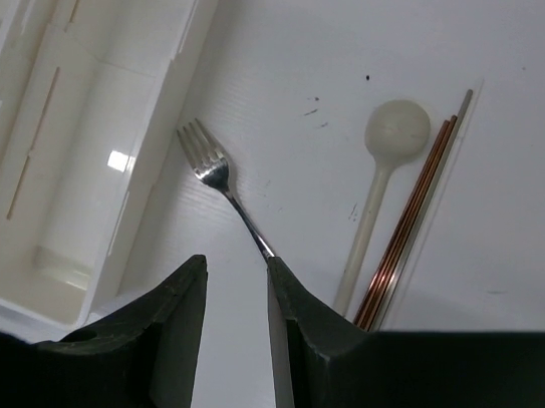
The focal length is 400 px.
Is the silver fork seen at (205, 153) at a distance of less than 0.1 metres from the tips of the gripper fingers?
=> no
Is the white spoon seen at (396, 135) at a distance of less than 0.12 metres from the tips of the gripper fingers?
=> no
